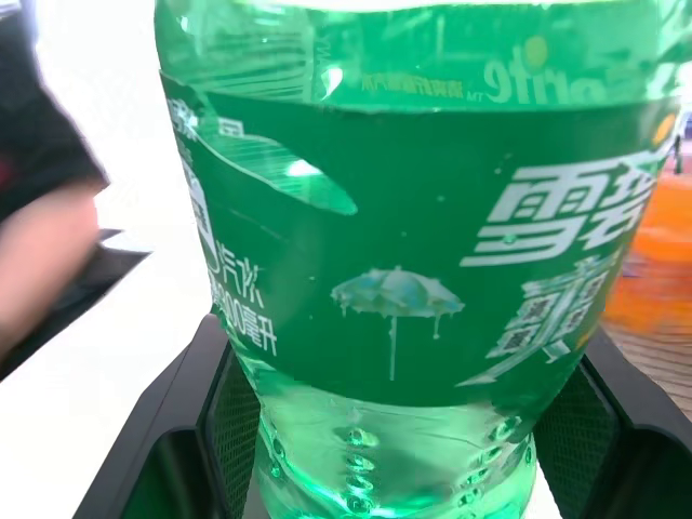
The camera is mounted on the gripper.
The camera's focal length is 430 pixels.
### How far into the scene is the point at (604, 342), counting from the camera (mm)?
71 mm

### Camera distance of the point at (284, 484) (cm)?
8 cm

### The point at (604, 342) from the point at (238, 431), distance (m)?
0.06 m

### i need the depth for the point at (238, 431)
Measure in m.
0.07 m

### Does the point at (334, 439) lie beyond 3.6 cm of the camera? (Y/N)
Y

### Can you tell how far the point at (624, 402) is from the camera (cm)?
6 cm

